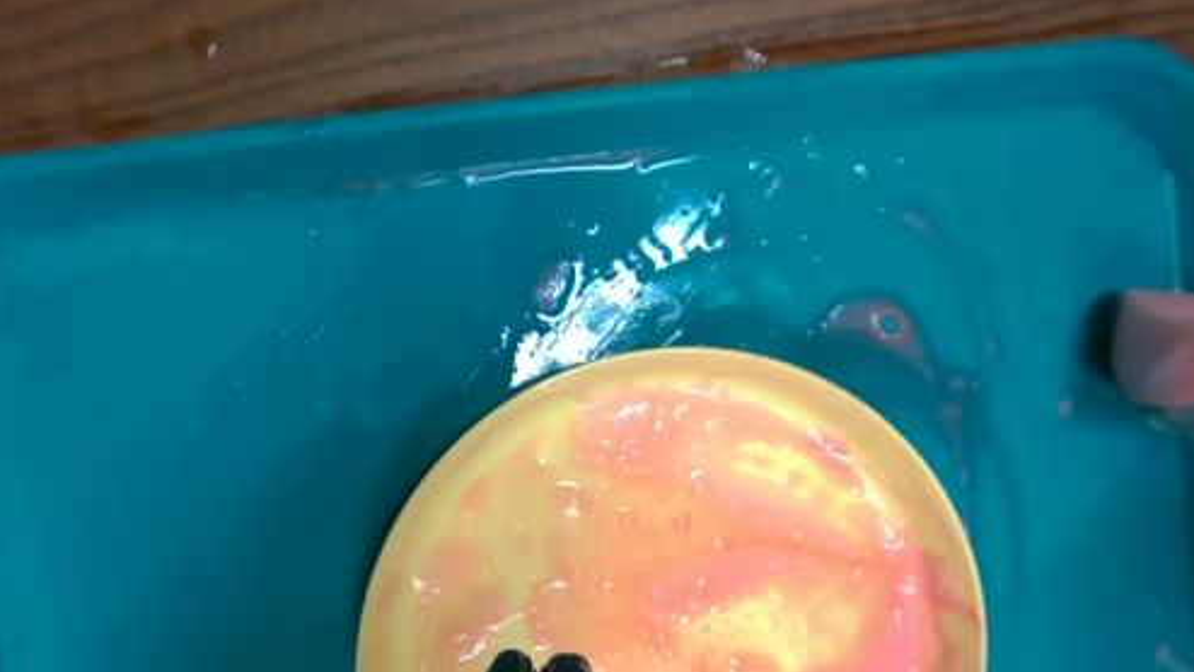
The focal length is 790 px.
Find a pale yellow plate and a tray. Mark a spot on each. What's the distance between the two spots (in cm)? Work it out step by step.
Pale yellow plate: pixel (685, 523), depth: about 24.2 cm
Tray: pixel (194, 327), depth: about 23.2 cm
Gap across the image: about 15.8 cm
Depth gap = 24.2 - 23.2 = 1.0 cm
Distance = sqrt(gap across the image^2 + depth gap^2) = sqrt(15.8^2 + 1.0^2) = 15.8 cm
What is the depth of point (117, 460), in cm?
23.2
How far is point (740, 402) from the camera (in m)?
0.236
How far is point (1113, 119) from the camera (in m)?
0.251
